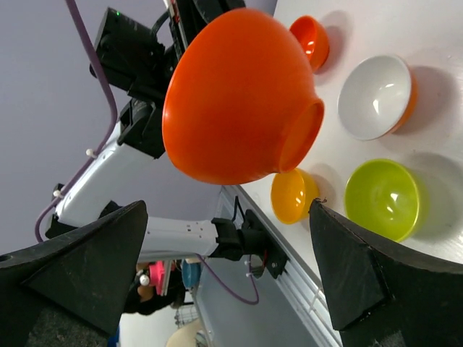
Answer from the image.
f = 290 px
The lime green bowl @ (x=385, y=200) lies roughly 12.8 inches from the fingertips.
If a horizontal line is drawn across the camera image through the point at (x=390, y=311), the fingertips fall above it.
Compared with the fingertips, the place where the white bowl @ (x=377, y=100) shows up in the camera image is higher.
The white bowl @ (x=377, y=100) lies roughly 14.9 inches from the fingertips.
